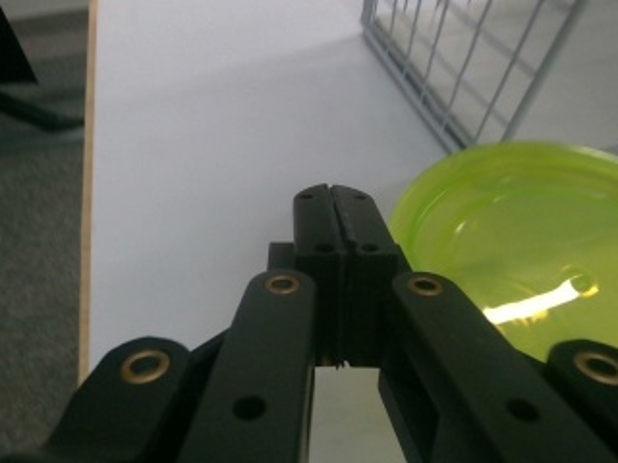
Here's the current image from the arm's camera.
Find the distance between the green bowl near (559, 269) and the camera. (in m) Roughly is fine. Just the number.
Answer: 0.15
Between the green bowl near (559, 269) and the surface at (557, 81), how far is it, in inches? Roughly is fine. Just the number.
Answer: 6
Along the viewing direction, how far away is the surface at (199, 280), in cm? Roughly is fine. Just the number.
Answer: 18
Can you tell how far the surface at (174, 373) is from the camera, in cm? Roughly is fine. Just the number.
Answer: 6
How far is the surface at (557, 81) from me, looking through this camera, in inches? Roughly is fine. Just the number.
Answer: 10
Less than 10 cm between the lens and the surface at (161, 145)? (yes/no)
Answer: no
